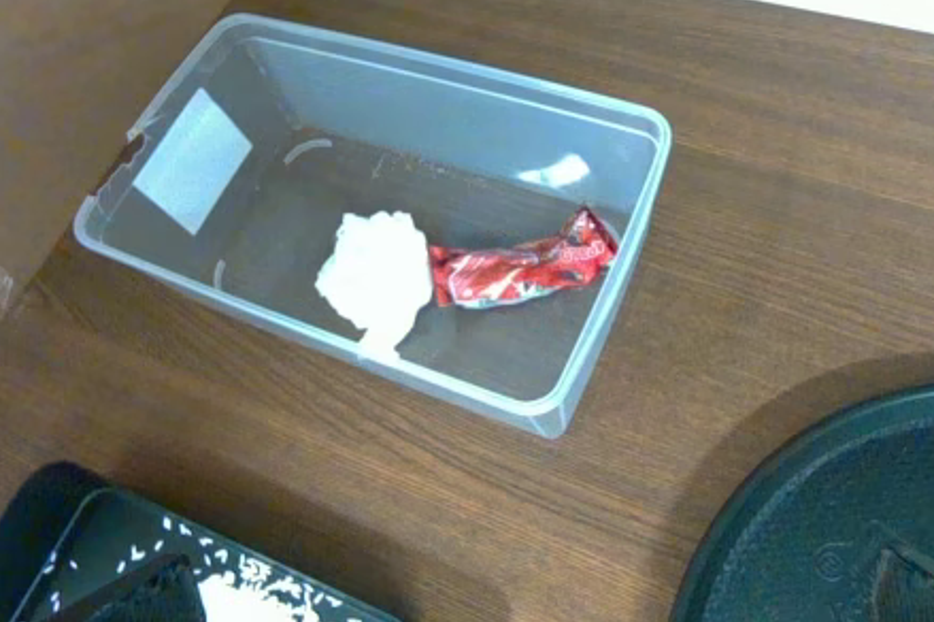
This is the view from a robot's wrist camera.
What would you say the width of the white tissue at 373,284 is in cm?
Approximately 7.5 centimetres.
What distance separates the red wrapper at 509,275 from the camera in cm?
Approximately 43.0 centimetres.
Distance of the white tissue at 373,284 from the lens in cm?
Approximately 44.4 centimetres.
